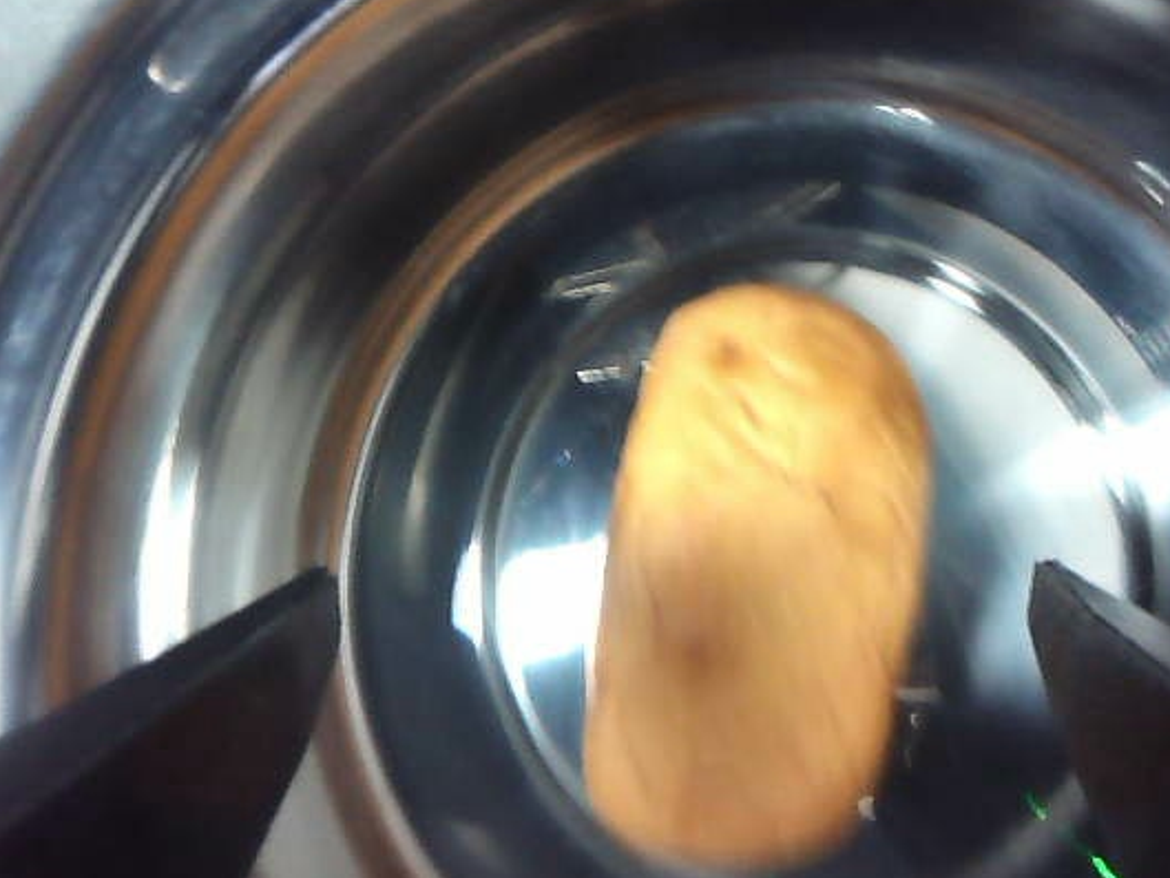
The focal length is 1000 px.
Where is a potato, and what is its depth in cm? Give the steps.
Pixel: (764, 569)
Opposite edges: (608, 555), (920, 603)
Apparent span = sqrt((920 - 608)^2 + (603 - 555)^2) = 316 px
Real span ≈ 4.8 cm
Distance from the camera = focal length * real span / apparent span = 1000 * 4.8 / 316 = 15.2 cm
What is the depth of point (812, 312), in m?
0.162
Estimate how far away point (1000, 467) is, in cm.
21.3
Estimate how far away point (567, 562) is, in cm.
21.2
